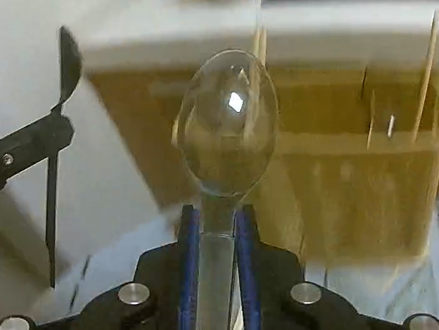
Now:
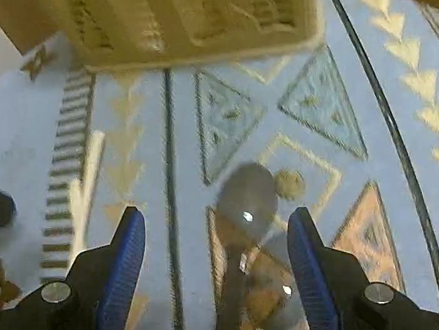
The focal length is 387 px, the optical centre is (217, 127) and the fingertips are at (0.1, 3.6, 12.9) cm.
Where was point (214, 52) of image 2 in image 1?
[342, 256]
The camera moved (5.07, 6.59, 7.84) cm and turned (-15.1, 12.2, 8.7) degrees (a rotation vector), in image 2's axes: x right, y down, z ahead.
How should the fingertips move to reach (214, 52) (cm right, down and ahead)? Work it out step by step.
Same point in image 1: (342, 256)
Lens distortion: too large to triangulate
Estimated depth ≈ 26.2 cm
Right of the camera ≈ -0.3 cm
Down from the camera ≈ -5.2 cm
Offset = (right, down, depth) − fingertips = (-0.3, -5.2, 26.2) − (0.1, 3.6, 12.9) = (-0.4, -8.8, 13.3) cm
If I closed now, would that point be between the fingertips? no
